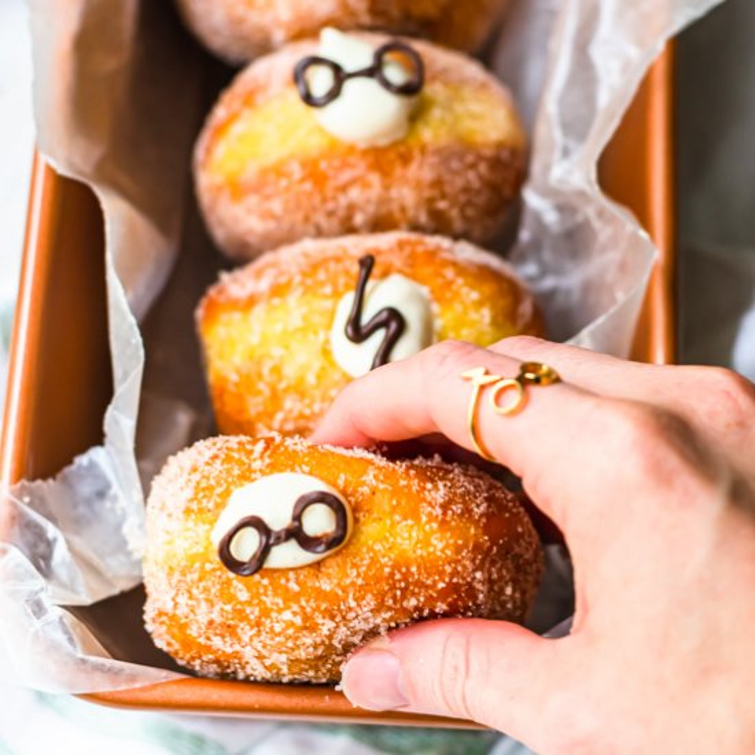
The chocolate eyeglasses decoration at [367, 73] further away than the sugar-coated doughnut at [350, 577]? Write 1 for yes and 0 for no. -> 1
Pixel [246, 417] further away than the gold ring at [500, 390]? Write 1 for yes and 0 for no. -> 1
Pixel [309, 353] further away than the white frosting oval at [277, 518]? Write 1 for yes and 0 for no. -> 1
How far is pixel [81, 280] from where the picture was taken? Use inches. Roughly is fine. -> approx. 16 inches
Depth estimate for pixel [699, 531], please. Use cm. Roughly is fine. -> approx. 28 centimeters
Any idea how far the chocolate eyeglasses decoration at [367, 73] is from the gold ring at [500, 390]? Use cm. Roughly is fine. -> approx. 12 centimeters
